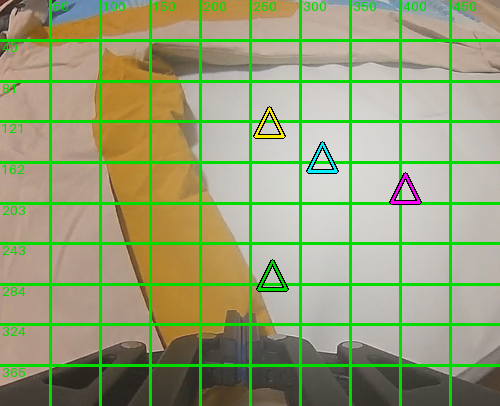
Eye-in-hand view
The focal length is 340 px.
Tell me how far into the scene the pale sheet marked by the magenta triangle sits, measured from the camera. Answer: Roughly 24.4 centimeters
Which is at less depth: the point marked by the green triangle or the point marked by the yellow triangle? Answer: The point marked by the green triangle
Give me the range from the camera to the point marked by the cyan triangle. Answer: Roughly 26.8 centimeters
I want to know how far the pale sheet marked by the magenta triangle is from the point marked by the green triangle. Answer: Roughly 12.7 centimeters
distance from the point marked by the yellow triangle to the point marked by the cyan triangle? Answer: Roughly 6.2 centimeters
